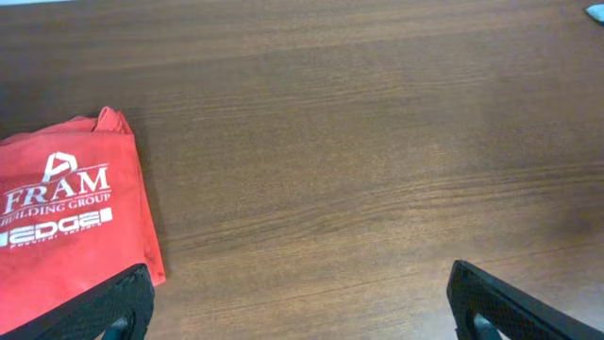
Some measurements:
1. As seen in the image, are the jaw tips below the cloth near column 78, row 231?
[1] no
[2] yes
2
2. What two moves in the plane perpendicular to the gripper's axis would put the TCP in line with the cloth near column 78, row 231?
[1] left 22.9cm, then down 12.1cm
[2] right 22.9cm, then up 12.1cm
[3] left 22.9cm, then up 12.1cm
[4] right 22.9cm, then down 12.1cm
1
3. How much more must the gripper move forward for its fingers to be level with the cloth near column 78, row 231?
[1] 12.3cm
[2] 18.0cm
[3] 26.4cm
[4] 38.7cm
2
